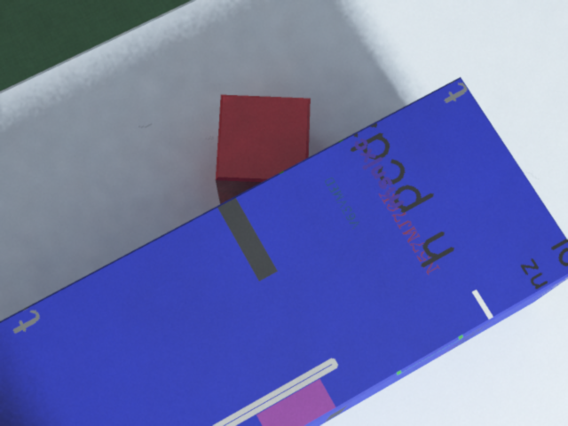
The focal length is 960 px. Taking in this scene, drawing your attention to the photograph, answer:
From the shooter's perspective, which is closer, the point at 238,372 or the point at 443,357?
the point at 238,372

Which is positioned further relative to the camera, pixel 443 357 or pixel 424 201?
pixel 443 357

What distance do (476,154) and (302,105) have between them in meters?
0.073

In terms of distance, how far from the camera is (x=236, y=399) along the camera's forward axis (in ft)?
0.992

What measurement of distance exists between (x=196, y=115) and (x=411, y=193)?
0.116 m

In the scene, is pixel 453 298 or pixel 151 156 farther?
pixel 151 156

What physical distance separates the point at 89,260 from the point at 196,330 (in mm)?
92

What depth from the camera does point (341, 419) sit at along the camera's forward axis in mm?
367

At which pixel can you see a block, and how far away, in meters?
(258, 139), 0.361 meters

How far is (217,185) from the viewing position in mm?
363

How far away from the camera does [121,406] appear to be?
302 mm

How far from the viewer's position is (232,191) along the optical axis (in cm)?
37.0

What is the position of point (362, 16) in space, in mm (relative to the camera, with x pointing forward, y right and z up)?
(413, 34, 84)

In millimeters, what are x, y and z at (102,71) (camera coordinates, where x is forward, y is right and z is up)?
(405, -76, 60)

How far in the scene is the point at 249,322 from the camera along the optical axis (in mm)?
309

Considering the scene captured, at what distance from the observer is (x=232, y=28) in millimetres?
411

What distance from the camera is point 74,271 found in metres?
0.382

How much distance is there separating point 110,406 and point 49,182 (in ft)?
0.404
